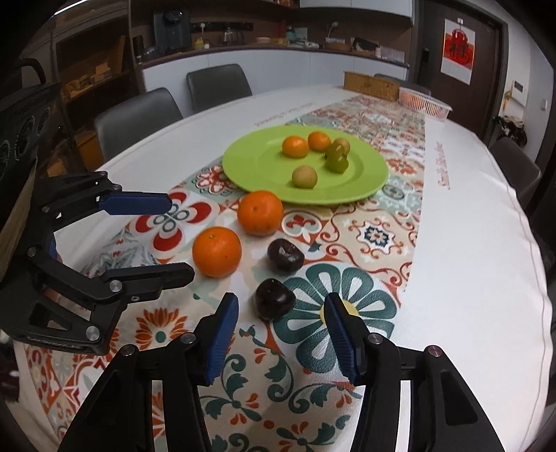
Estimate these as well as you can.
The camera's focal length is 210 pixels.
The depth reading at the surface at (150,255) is 0.181 m.
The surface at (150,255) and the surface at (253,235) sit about 0.105 m from each other.
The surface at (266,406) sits 0.103 m from the camera.
